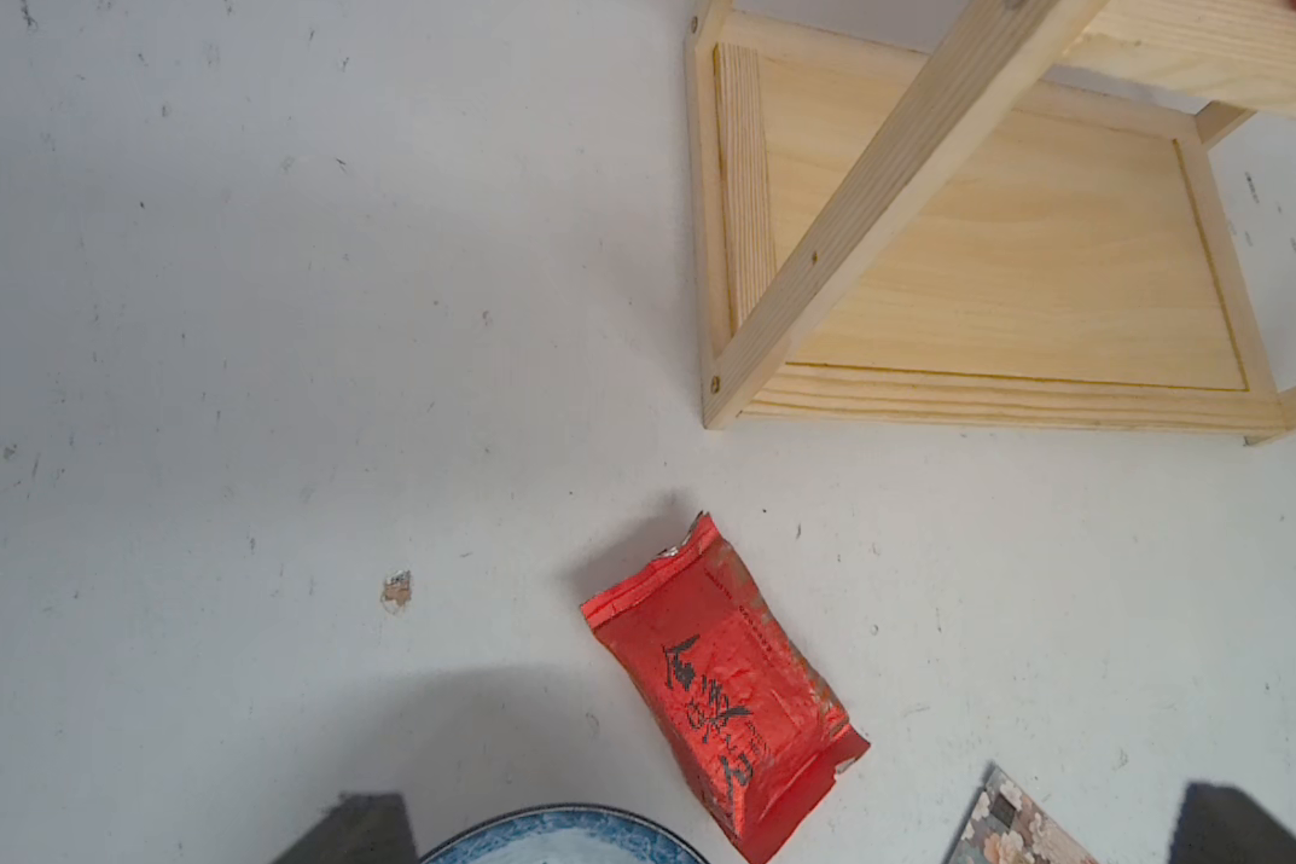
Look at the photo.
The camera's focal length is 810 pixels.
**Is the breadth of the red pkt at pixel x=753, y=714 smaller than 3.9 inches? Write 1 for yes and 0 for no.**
1

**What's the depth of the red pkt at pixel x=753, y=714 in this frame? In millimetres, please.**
271 millimetres, roughly.

